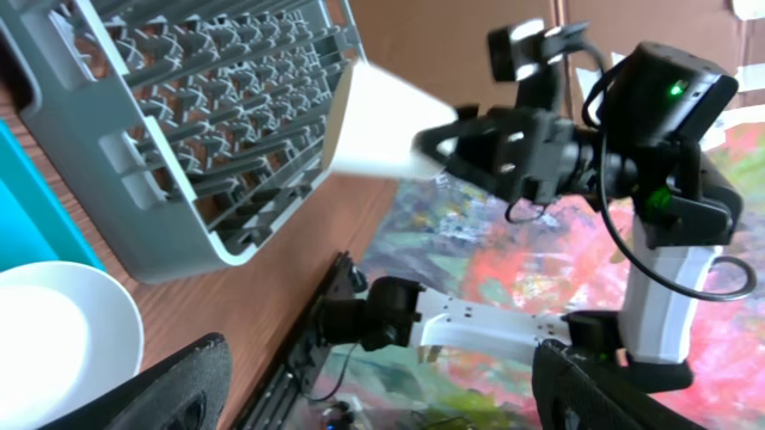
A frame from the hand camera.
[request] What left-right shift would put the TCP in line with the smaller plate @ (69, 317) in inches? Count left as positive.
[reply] +9.1
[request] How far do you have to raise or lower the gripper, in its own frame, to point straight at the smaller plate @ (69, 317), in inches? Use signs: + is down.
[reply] +4.7
